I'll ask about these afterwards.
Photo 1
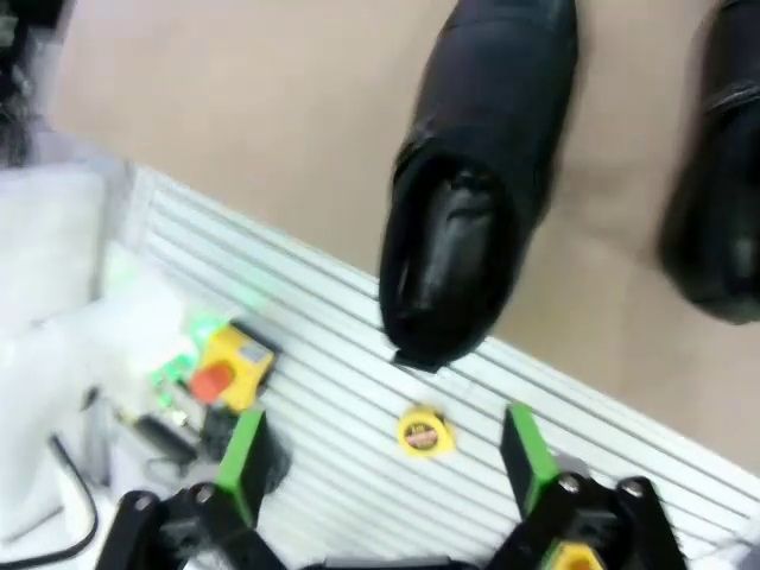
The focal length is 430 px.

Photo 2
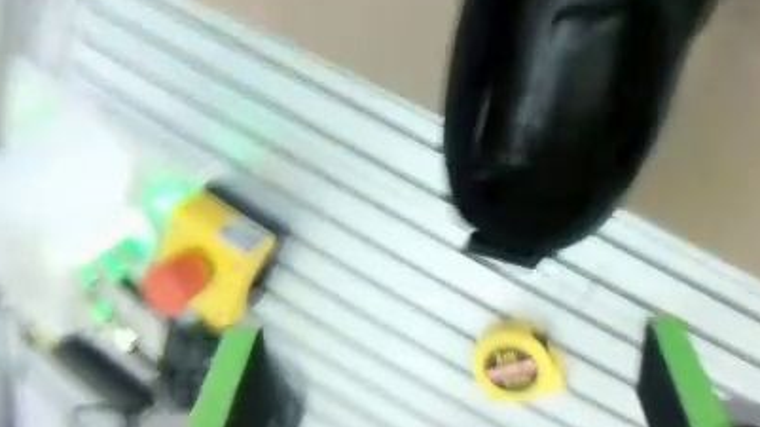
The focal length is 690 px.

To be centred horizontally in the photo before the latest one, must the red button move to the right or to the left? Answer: right
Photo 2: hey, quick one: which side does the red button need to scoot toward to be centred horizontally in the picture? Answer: right
